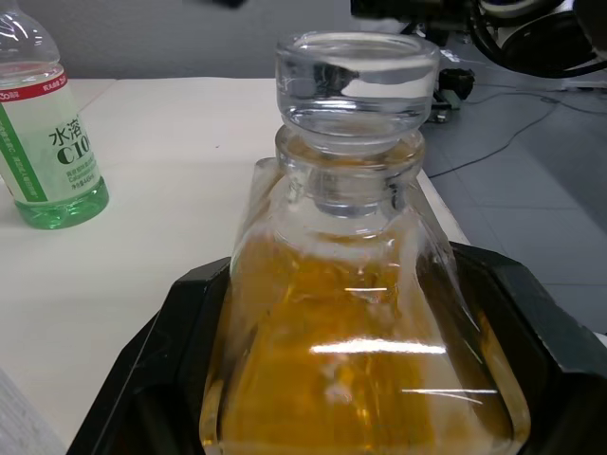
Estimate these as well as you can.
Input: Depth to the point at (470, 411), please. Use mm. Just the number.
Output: 64
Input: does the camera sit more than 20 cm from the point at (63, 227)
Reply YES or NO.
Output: YES.
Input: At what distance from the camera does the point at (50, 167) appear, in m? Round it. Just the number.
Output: 0.26
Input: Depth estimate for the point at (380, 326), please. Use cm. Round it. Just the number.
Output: 7
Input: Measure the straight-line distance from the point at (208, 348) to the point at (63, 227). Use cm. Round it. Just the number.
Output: 29
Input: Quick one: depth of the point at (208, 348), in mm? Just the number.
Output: 65
